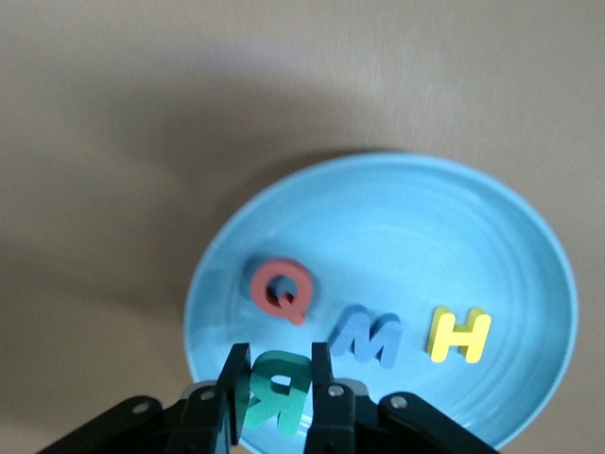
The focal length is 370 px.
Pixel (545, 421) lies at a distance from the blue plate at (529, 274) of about 4.5 inches.
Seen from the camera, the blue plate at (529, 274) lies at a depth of 7.3 inches.
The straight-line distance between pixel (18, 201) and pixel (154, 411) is 5.9 inches.
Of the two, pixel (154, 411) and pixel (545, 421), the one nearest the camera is pixel (154, 411).
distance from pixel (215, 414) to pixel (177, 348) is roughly 4.8 inches
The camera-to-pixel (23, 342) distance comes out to 8.5 inches.
